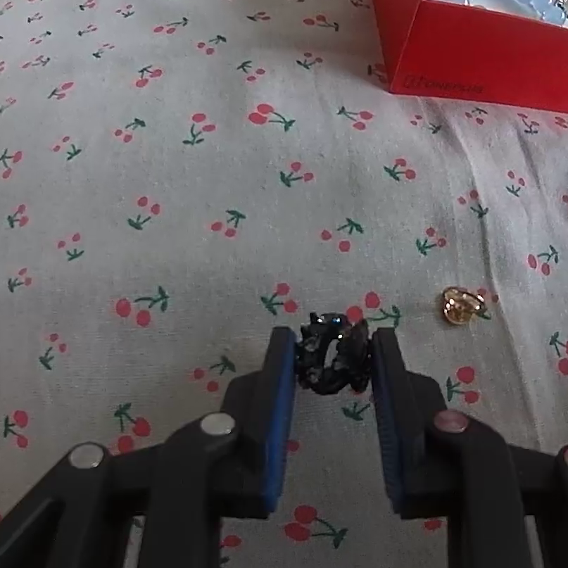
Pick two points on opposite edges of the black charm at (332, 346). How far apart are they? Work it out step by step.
Real span ≈ 2.2 cm
Endpoints: (332, 314), (332, 394)
Span in pixels = 394 - 314 = 80 px
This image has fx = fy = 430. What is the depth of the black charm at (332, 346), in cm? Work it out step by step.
Distance from the camera = focal length * real span / span in pixels = 430 * 2.2 / 80 = 11.8 cm
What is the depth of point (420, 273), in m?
0.154
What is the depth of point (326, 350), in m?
0.109
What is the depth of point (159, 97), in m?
0.171
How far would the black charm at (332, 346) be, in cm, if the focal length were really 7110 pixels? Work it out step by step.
Distance from the camera = focal length * real span / span in pixels = 7110 * 2.2 / 80 = 195.5 cm
